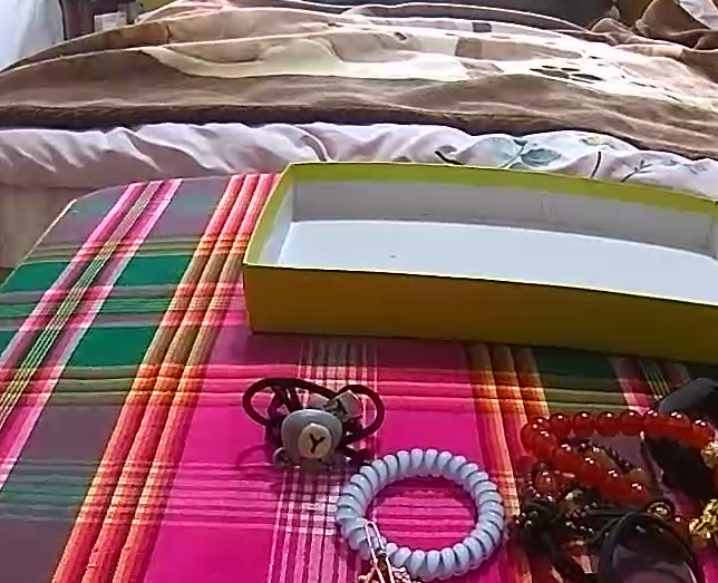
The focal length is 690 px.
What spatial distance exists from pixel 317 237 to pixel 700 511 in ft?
0.84

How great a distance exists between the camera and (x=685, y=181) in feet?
2.42

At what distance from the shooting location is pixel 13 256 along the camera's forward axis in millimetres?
762

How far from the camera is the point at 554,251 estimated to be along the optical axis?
15.33 inches

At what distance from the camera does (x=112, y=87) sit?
885 mm

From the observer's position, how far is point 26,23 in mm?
2123

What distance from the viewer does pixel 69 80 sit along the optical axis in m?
0.88

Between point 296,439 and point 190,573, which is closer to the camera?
point 190,573

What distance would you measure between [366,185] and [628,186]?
0.17 m

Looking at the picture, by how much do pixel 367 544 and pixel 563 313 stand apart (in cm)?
14.7

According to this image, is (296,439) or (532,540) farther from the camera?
(296,439)

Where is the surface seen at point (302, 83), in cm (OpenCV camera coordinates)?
(-7.5, -30.8, 96.6)

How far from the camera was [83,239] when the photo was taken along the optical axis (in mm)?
416

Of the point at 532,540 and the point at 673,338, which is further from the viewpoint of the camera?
the point at 673,338

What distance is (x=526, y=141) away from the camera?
2.636 feet

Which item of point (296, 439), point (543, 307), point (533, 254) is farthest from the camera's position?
point (533, 254)

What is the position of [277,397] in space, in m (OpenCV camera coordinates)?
(-0.030, 0.039, 0.252)

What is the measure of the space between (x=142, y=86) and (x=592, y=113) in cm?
63.2

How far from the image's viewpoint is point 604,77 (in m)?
1.25

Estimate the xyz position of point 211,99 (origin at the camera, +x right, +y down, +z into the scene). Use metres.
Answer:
(-0.182, -0.256, 0.855)

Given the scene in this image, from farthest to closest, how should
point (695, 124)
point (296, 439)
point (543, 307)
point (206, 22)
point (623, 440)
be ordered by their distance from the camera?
point (206, 22), point (695, 124), point (543, 307), point (623, 440), point (296, 439)

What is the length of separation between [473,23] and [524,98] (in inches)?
38.48

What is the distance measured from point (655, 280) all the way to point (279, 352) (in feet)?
0.72
